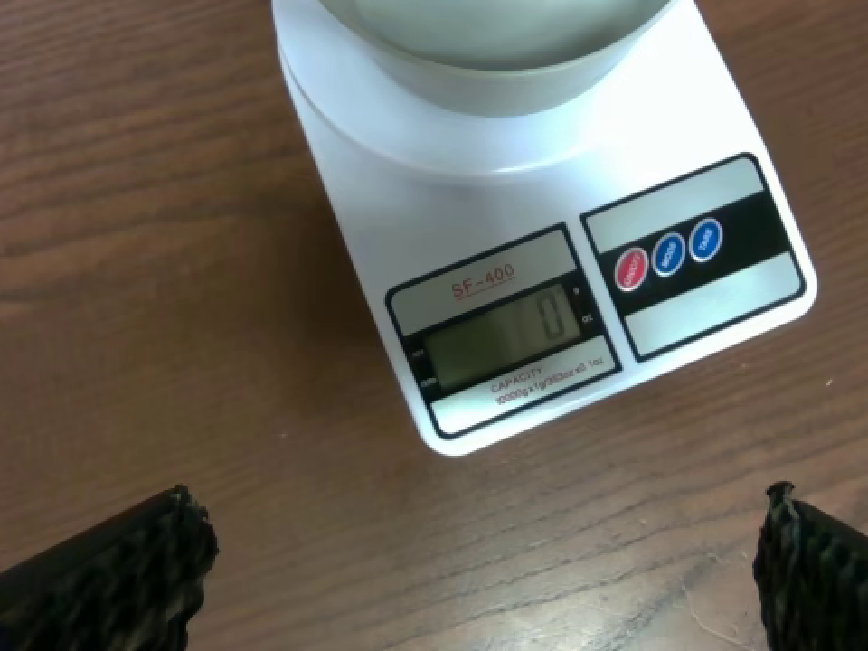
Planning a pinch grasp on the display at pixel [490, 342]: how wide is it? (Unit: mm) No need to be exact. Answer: I'd put it at 20 millimetres.
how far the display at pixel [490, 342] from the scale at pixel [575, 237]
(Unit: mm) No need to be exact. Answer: Somewhere around 47 millimetres.
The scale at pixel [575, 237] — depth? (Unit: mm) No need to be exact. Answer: I'd say 205 millimetres.
